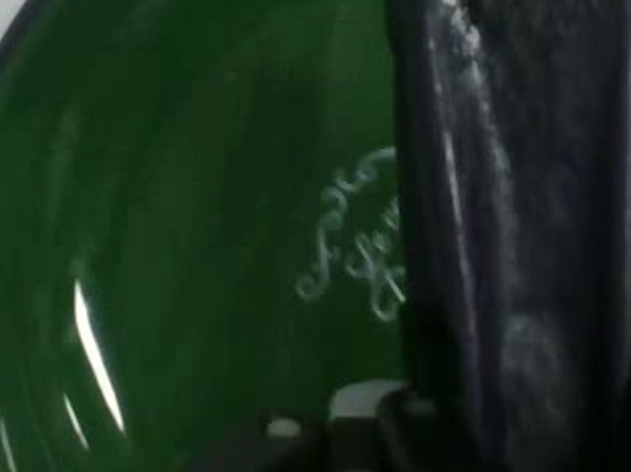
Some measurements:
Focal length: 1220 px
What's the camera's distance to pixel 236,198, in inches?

Approximately 11.9 in

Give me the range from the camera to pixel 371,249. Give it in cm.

Approximately 29.8 cm

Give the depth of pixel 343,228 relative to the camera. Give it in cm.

Approximately 30.0 cm

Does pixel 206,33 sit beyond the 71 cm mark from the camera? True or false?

False

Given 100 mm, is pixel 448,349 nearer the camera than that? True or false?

False

